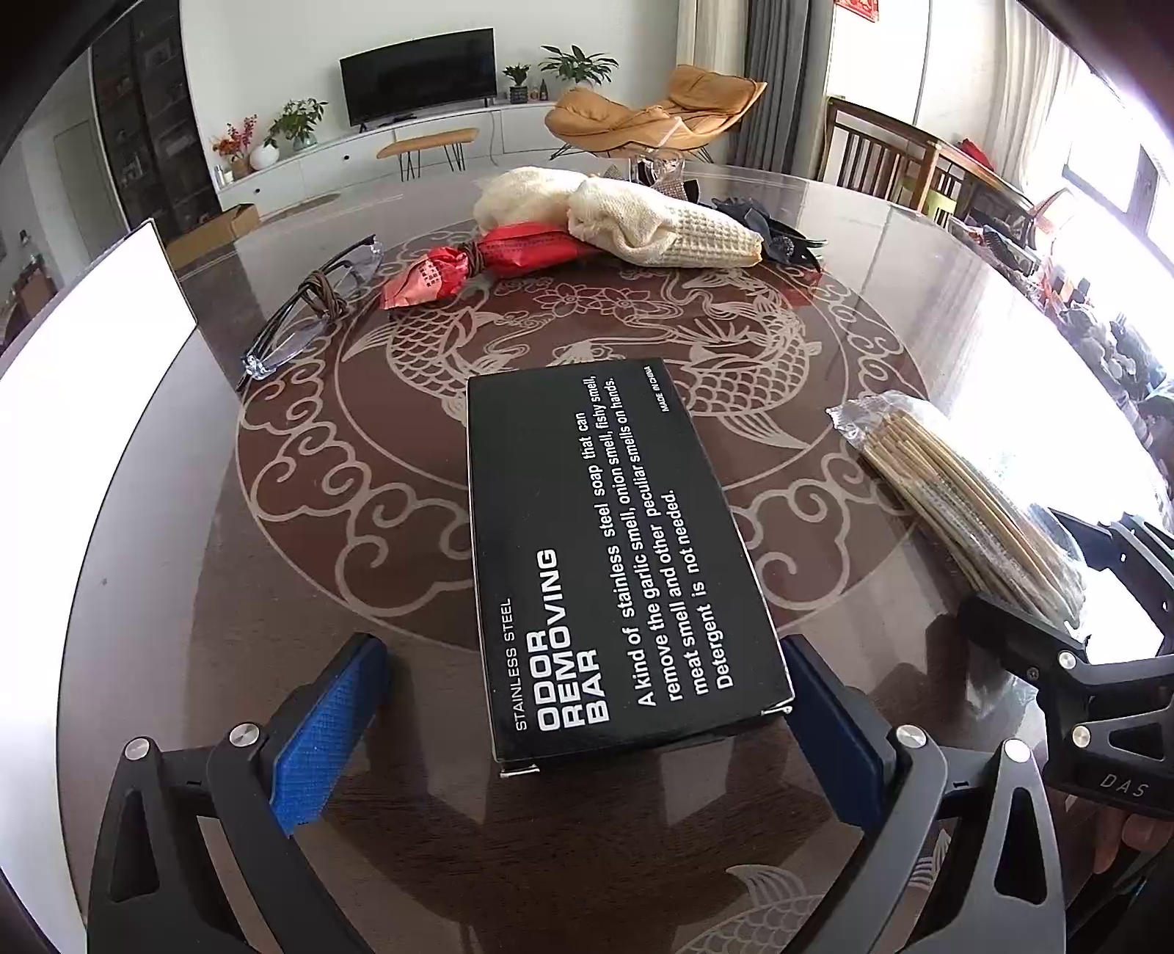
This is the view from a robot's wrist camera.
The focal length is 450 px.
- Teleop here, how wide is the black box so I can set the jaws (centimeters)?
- 5.7cm.
